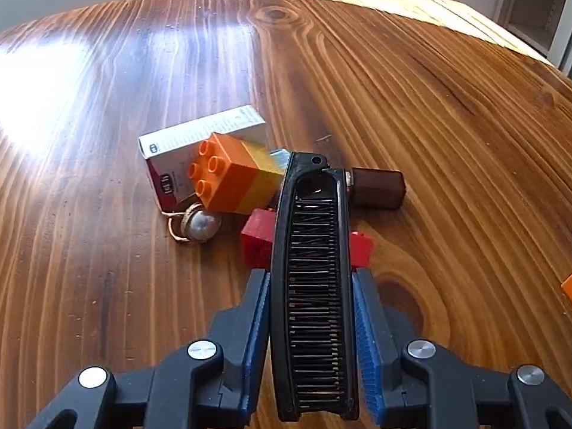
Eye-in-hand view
Q: Suppose the robot spins its wrist half a turn around the camera's viewing axis. Would the orange-and-yellow block @ (232, 175) then appear left or right of the dark brown bottle @ (375, 188)? Return JSON.
A: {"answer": "right"}
Q: If the image is given a quarter turn clockwise, would the dark brown bottle @ (375, 188) end up below or above the red block @ (262, 238)? Return JSON.
A: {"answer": "below"}
Q: To make the black comb as far from the camera as the dark brown bottle @ (375, 188), which way would the black comb need to move, away from the camera or toward the camera? Return JSON.
A: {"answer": "away from the camera"}
